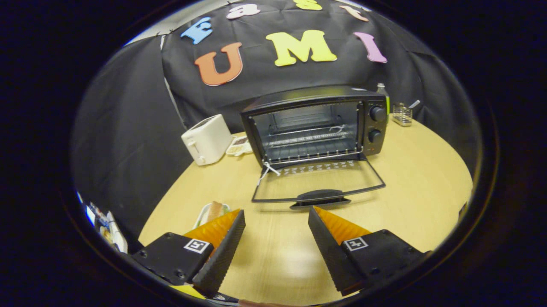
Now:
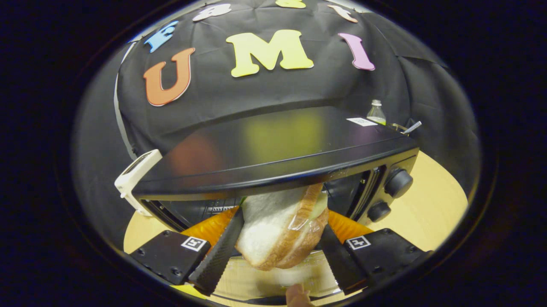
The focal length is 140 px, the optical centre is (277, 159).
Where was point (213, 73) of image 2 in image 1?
[259, 63]
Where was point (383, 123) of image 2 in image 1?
[386, 99]
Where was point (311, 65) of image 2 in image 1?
[335, 58]
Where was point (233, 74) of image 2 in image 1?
[276, 64]
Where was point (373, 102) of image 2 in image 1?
[378, 84]
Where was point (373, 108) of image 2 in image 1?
[379, 89]
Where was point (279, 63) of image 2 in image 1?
[310, 57]
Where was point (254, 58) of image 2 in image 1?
[291, 53]
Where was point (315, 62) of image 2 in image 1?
[338, 56]
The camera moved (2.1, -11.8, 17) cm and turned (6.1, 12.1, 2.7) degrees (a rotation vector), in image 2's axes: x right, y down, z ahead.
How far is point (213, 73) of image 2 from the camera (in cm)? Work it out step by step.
In image 1: (259, 63)
Lens distortion: too large to triangulate
Depth ≈ 40.3 cm
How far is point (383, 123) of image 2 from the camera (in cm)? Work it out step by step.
In image 1: (386, 99)
Lens distortion: too large to triangulate
Depth ≈ 28.3 cm
